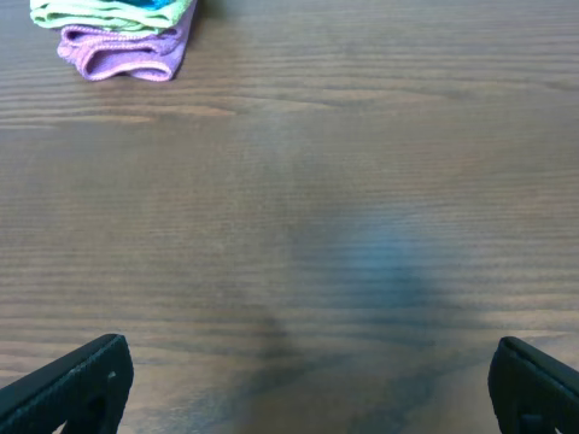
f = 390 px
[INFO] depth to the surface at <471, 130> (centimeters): 27.1
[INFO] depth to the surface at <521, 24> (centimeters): 34.2
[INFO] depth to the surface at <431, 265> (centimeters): 21.5
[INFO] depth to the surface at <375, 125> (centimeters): 28.0
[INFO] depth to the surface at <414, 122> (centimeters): 28.0
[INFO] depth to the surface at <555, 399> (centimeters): 6.9
